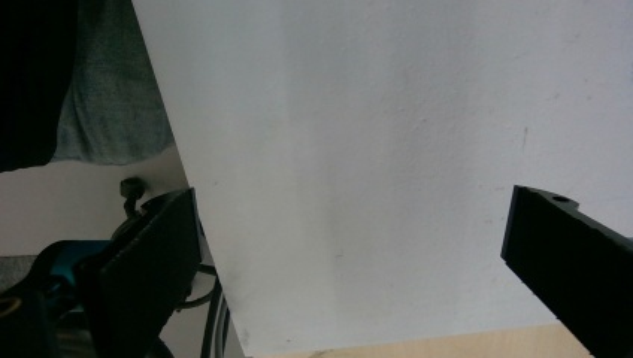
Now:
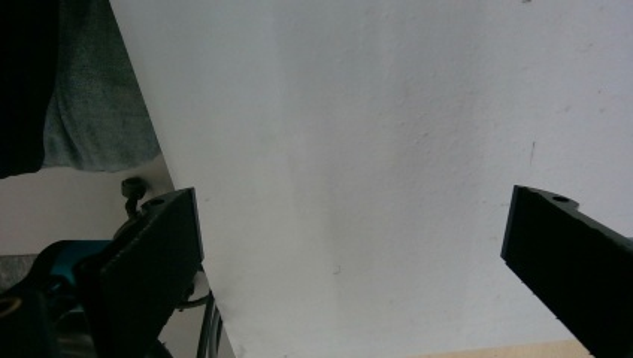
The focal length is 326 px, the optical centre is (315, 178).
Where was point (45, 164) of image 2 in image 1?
[55, 157]
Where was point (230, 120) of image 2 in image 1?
[241, 105]
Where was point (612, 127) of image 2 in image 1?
[598, 114]
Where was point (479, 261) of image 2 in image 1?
[476, 244]
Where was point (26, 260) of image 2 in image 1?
[22, 261]
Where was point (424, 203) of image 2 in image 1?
[423, 187]
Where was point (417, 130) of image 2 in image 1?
[416, 116]
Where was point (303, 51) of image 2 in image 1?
[311, 41]
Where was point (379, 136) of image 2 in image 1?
[381, 121]
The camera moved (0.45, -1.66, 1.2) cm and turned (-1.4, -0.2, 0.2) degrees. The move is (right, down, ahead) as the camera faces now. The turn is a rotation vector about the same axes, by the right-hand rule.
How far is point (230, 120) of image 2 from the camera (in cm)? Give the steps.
In image 1: (241, 105)
Lens distortion: small
Without the rotation = (241, 105) rotated by (1.4, 0.2, -0.2) degrees = (242, 97)
Shift in y = 97 − 120 = -23 px
Pixels from centre = 97 − 178 = -81 px
Depth = (focal length × move down − pixels from centre × move ahead) ÷ shift = (326 × (-1.66) − (-81) × 1.2) ÷ (-23) = (-541.16 − (-97.2)) ÷ (-23) = -443.96 ÷ (-23) = 19.3 cm
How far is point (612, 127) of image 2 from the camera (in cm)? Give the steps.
In image 1: (598, 114)
Lens distortion: small
Without the rotation = (598, 114) rotated by (1.4, 0.2, -0.2) degrees = (601, 104)
Shift in y = 104 − 127 = -23 px
Pixels from centre = 104 − 178 = -74 px
Depth = (focal length × move down − pixels from centre × move ahead) ÷ shift = (326 × (-1.66) − (-74) × 1.2) ÷ (-23) = (-541.16 − (-88.8)) ÷ (-23) = -452.36 ÷ (-23) = 19.7 cm
